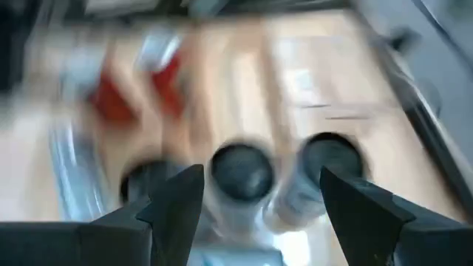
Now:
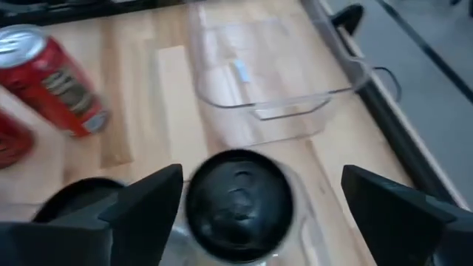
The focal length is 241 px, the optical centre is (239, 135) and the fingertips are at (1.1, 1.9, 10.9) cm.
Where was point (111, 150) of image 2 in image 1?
[196, 128]
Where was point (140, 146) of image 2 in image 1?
[219, 126]
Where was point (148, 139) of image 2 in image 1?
[225, 121]
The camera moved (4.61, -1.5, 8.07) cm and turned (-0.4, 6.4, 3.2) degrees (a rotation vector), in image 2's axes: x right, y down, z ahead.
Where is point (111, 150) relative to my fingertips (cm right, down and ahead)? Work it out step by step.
Match in image 1: (196, 128)
Lens distortion: small
Corrected for the turn = (196, 128) rotated by (0.4, -6.4, -3.2) degrees = (167, 129)
Disparity in x = 167 − 111 = 56 px
Pixels from centre = 167 − 239 = -72 px
Depth = (focal length × move right − pixels from centre × move ahead) / disparity = (241 × 4.61 − (-72) × 8.07) / 56 = (1111.01 − (-581.04)) / 56 = 1692.05 / 56 = 30.2 cm
Right of the camera ≈ -16.3 cm
Down from the camera ≈ 1.9 cm
Offset = (right, down, depth) − fingertips = (-16.3, 1.9, 30.2) − (1.1, 1.9, 10.9) = (-17.4, 0.0, 19.3) cm
Would closing now pinch that exact spot? no
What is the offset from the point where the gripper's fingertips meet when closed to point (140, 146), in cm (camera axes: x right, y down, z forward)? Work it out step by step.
Match in image 1: (219, 126)
Lens distortion: small
Corrected for the turn = (219, 126) rotated by (0.4, -6.4, -3.2) degrees = (191, 126)
Disparity in x = 191 − 140 = 51 px
Pixels from centre = 191 − 239 = -48 px
Depth = (focal length × move right − pixels from centre × move ahead) / disparity = (241 × 4.61 − (-48) × 8.07) / 51 = (1111.01 − (-387.36)) / 51 = 1498.37 / 51 = 29.4 cm
Right of the camera = (x − centre x) × depth / focal length = (140 − 239) × 29.4 / 241 = -12.1 cm
Down from the camera = (y − centre y) × depth / focal length = (146 − 135) × 29.4 / 241 = 1.3 cm
Offset = (right, down, depth) − fingertips = (-12.1, 1.3, 29.4) − (1.1, 1.9, 10.9) = (-13.2, -0.6, 18.5) cm
Would closing now pinch that exact spot? no
